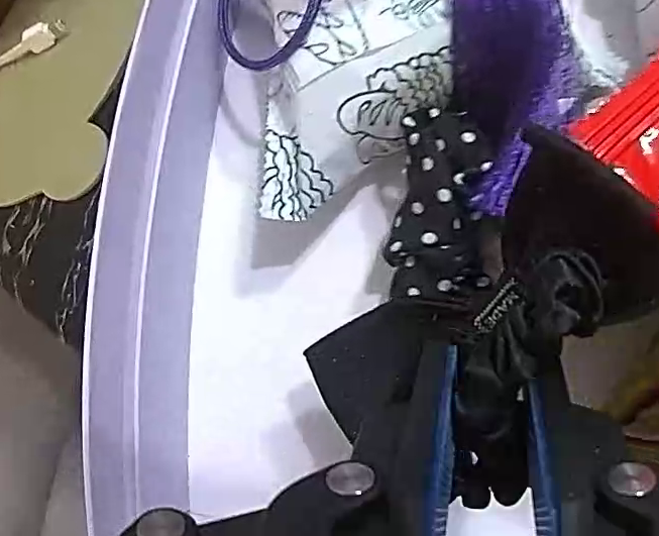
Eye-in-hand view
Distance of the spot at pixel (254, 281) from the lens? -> 19.0 centimetres.
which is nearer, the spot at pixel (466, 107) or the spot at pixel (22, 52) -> The spot at pixel (466, 107).
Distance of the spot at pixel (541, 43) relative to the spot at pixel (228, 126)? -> 10.4 centimetres.
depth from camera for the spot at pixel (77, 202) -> 21.6 centimetres.
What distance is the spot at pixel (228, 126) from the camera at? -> 20.1 centimetres.
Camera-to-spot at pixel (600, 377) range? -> 17.8 centimetres.
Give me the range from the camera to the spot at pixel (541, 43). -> 14.8 centimetres.
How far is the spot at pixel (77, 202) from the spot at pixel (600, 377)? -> 18.9 centimetres.
